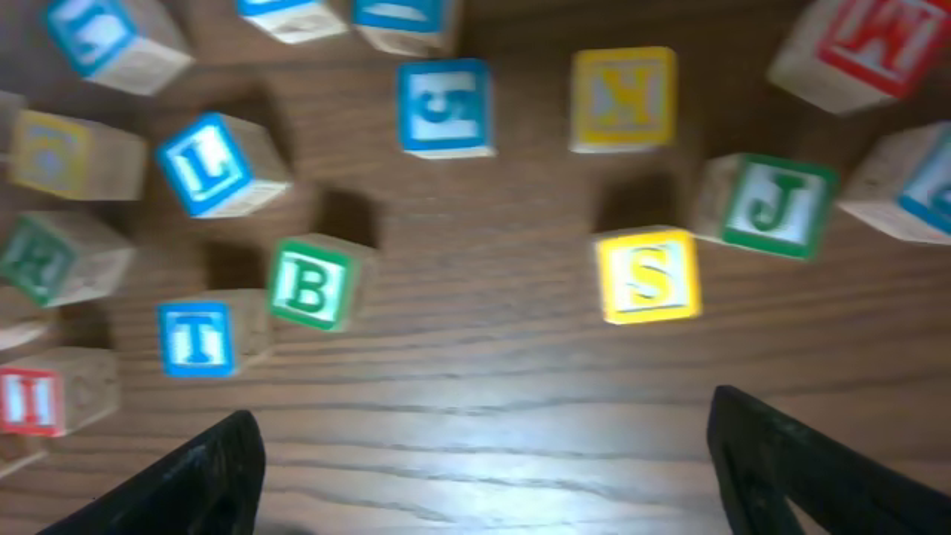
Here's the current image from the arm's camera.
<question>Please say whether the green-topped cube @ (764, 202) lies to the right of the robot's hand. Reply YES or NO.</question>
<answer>YES</answer>
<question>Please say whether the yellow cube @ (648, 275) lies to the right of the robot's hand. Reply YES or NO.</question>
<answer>YES</answer>
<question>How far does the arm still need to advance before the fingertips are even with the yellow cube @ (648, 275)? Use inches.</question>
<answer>3.0 inches</answer>
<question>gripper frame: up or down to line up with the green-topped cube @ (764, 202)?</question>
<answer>up</answer>
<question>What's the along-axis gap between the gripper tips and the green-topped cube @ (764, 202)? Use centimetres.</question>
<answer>7.8 centimetres</answer>
